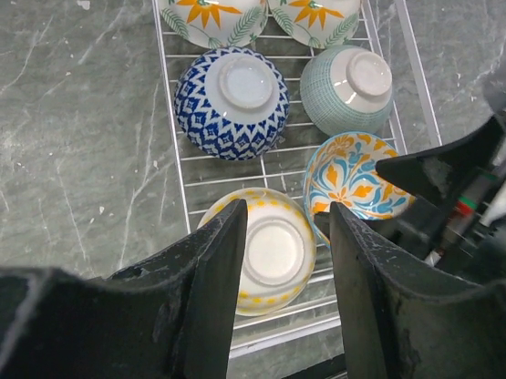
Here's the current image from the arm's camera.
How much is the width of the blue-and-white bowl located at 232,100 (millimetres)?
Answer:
106 mm
